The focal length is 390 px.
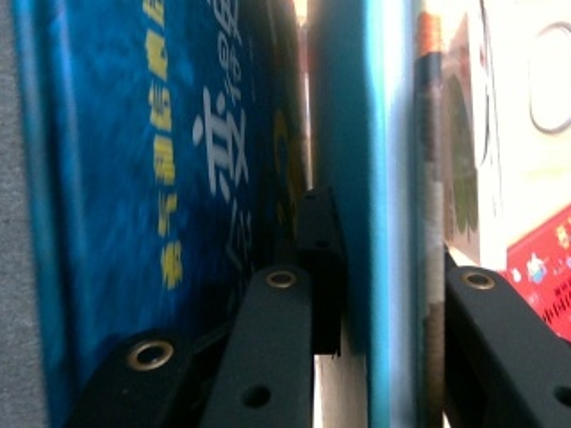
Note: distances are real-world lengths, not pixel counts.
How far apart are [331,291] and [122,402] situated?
4.4cm

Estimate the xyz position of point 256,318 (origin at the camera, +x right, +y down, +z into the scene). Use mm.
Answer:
(-5, 17, 65)

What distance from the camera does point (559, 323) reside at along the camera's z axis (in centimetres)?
41.1

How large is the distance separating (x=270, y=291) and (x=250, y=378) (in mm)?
22

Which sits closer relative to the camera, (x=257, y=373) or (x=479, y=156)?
(x=257, y=373)

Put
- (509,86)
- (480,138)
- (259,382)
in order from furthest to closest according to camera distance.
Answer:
(509,86) > (480,138) > (259,382)

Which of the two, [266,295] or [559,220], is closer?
[266,295]

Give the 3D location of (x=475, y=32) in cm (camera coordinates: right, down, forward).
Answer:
(12.7, -12.2, 24.8)

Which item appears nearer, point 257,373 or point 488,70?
point 257,373

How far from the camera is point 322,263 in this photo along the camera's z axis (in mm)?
80

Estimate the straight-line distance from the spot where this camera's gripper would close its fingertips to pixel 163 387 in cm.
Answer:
7.0

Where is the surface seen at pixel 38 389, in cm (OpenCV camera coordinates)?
(-52.9, 37.8, 86.7)

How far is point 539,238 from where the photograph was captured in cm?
40.2

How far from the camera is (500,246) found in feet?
0.838

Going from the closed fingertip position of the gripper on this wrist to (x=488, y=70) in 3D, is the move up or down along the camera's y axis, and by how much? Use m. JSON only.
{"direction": "up", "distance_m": 0.103}

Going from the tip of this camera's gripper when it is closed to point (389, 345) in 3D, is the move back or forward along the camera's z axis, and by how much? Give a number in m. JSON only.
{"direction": "back", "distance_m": 0.053}

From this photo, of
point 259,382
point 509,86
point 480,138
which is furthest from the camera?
point 509,86

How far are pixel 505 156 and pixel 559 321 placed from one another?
7.80 inches

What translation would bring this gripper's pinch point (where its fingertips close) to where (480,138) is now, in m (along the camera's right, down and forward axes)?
(0.111, -0.057, 0.137)

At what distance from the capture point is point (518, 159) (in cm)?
40.6

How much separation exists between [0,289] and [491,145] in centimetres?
96.6

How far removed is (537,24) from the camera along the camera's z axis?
0.410 meters

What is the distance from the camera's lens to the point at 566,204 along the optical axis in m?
0.426

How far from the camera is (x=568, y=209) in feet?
1.369

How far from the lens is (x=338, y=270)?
8.0cm

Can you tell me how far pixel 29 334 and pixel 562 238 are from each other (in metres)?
0.995

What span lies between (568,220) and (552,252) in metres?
0.043
